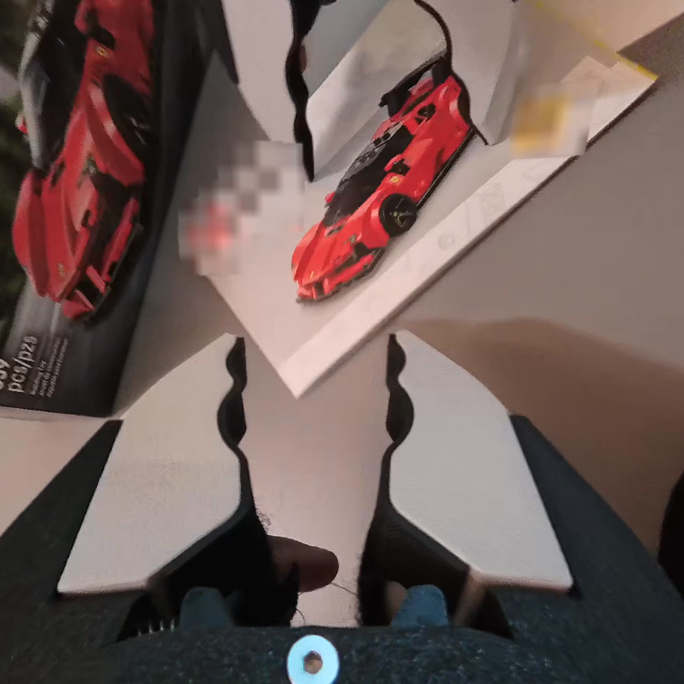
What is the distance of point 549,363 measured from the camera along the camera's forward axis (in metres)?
0.17

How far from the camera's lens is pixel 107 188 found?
21.8 cm

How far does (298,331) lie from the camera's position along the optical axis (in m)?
0.21

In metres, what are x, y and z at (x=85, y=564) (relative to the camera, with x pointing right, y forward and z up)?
(-0.039, 0.061, -0.034)

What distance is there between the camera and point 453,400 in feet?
0.32

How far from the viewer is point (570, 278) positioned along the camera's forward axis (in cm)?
17.9

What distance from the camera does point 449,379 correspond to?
0.345 ft

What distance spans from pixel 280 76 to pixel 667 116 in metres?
0.15

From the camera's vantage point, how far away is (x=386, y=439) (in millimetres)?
183

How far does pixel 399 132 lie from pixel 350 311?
3.51 inches

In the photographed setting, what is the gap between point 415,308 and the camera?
195mm

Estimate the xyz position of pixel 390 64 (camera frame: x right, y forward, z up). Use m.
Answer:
(0.023, 0.228, 0.140)

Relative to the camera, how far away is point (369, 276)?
0.674ft

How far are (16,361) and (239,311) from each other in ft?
0.34

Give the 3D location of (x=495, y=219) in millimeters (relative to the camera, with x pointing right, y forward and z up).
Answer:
(66, 194, 53)
